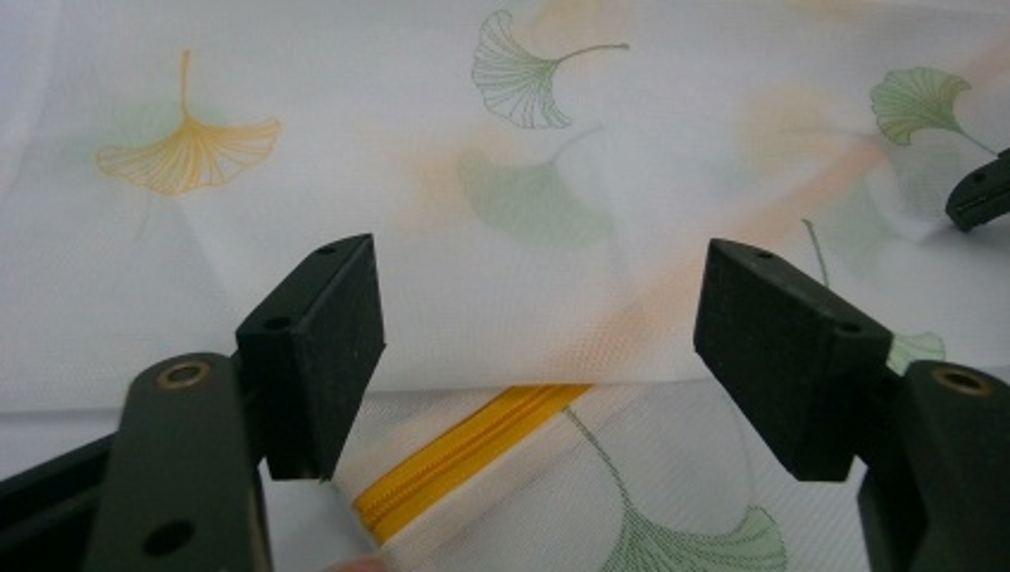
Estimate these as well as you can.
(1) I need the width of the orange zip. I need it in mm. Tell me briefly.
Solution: That'd be about 12 mm.
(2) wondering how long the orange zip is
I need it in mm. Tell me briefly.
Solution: I'd guess 55 mm.
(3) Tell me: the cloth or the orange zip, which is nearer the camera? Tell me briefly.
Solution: The orange zip is closer to the camera.
